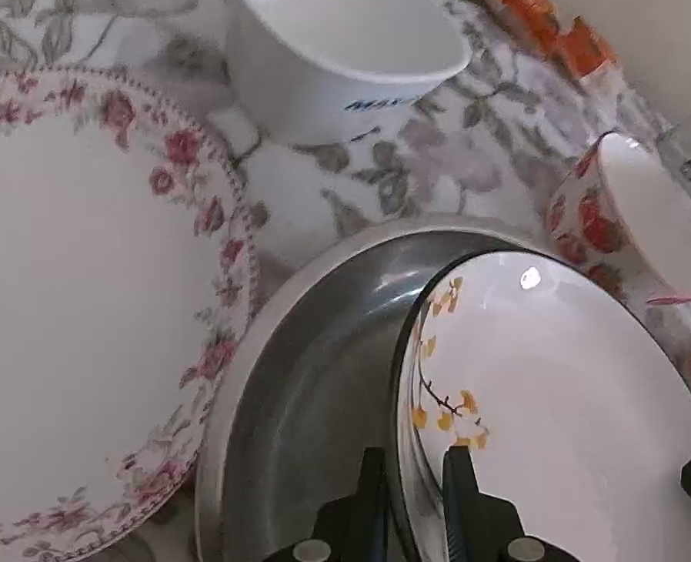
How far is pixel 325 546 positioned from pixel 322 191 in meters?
0.17

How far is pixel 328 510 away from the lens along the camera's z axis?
3.53 inches

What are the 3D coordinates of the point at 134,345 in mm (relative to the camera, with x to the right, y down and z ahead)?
(-77, 21, 157)

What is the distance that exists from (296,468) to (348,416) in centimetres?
2.9

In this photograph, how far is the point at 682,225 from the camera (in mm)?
260

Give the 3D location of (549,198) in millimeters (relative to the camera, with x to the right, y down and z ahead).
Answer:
(132, -57, 287)

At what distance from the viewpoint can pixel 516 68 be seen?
343 millimetres

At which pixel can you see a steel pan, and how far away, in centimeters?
[320, 395], 17.1 centimeters

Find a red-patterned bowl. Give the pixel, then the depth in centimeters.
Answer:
(620, 212), 21.1 centimeters

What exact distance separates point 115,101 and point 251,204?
0.08 metres

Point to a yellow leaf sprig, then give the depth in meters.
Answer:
(468, 403), 0.153 meters

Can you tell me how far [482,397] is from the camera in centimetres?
15.9

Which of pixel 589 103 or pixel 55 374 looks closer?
pixel 55 374

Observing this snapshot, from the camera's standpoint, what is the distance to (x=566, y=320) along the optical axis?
0.618 feet

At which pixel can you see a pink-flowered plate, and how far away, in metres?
[27, 303], 0.146 metres

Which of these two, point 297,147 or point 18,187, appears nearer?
point 18,187

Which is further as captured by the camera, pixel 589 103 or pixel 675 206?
pixel 589 103

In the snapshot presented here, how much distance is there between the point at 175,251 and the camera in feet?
0.57

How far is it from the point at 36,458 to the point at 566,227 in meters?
0.27

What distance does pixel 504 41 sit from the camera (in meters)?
0.36

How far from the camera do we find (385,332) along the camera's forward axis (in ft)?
0.63
